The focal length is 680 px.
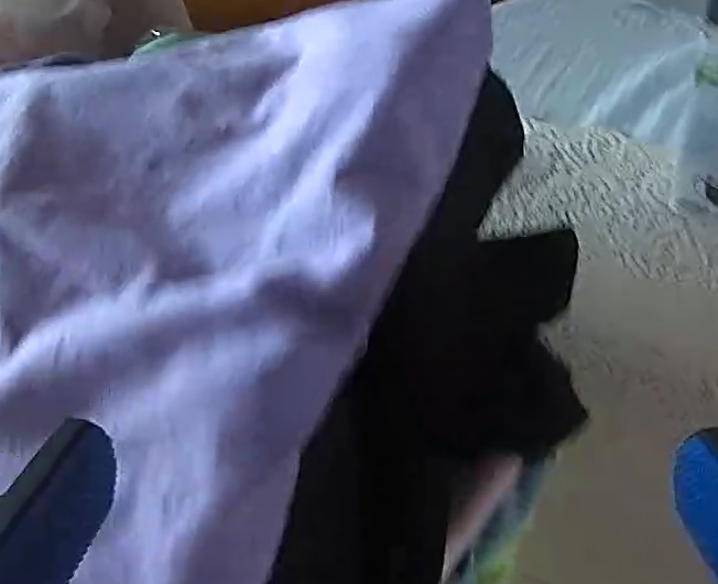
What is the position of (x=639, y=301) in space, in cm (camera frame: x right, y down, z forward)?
(14.9, 0.7, 33.6)

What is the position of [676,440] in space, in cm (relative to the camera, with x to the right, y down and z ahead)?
(15.2, 7.5, 29.4)

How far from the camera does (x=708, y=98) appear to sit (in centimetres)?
29.9

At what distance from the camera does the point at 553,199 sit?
14.98 inches

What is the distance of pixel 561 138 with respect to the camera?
0.404 meters

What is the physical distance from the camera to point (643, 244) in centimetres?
35.4

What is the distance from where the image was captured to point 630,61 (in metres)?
0.432

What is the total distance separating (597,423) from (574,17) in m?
0.326

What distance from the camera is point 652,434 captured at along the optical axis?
29.8 centimetres

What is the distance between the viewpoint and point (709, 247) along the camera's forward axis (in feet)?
1.127

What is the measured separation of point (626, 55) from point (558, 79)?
60 mm

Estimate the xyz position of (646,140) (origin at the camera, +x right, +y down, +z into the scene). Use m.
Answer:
(0.182, -0.093, 0.389)

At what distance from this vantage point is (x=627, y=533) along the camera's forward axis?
0.905 ft

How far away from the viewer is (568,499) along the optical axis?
290 millimetres

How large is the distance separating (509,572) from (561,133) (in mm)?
268

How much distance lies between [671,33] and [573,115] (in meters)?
0.130
